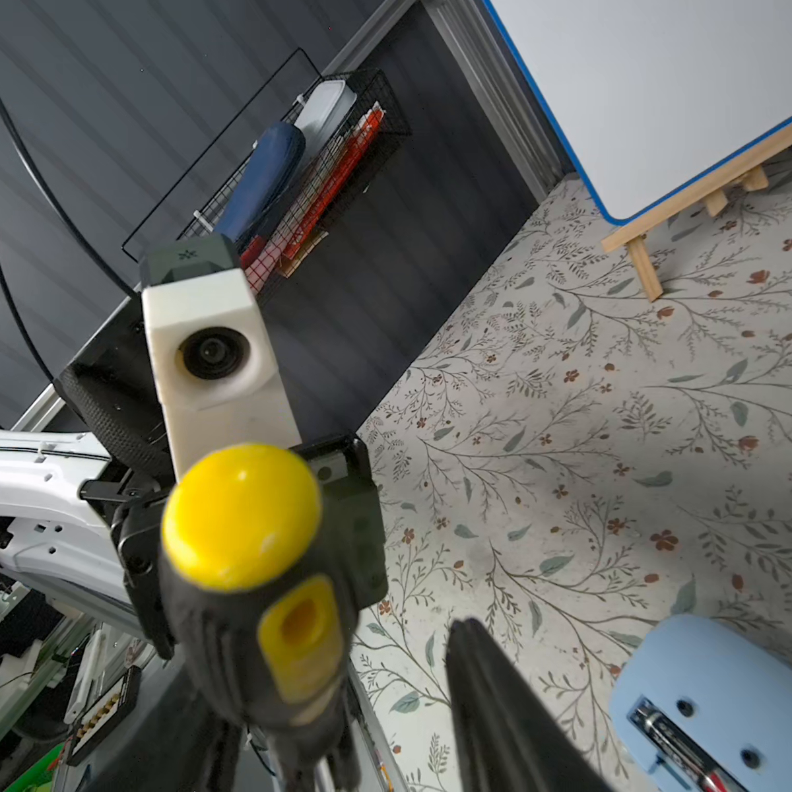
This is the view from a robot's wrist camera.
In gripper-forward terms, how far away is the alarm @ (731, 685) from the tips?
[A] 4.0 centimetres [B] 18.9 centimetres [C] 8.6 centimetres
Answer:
[C] 8.6 centimetres
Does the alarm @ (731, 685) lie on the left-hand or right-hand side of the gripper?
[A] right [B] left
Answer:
[A] right
